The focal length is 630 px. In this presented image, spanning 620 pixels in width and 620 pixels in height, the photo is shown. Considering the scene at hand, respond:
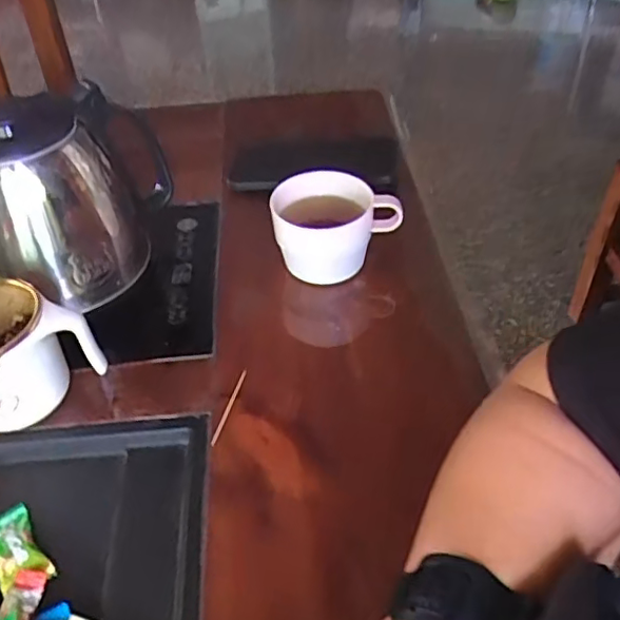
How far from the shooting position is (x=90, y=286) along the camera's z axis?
0.461m

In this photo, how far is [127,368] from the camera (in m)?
0.446

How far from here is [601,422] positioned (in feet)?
1.032

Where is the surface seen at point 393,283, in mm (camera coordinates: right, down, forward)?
(67, -21, 499)

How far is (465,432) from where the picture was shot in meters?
0.329

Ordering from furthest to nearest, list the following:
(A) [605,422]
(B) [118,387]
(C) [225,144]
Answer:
(C) [225,144]
(B) [118,387]
(A) [605,422]

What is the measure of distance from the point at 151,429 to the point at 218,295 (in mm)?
124

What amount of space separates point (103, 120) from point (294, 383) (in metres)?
0.238

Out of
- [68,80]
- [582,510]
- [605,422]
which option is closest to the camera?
[582,510]

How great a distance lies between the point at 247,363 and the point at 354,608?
186 millimetres

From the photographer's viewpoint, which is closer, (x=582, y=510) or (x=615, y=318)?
(x=582, y=510)

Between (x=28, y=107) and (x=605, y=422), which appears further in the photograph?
(x=28, y=107)

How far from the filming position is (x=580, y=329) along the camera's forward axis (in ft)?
1.106

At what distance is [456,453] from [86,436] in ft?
0.778

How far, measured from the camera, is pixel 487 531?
0.883ft

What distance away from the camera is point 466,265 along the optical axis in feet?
5.045

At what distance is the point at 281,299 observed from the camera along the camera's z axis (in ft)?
1.638

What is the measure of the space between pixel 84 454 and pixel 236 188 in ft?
0.990

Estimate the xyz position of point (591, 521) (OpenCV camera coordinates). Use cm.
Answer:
(12.7, 9.6, 28.2)

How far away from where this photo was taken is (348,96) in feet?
2.458

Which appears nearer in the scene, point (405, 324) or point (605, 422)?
point (605, 422)

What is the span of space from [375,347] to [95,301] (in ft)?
0.709

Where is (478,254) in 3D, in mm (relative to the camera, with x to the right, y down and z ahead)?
(415, -137, 1543)
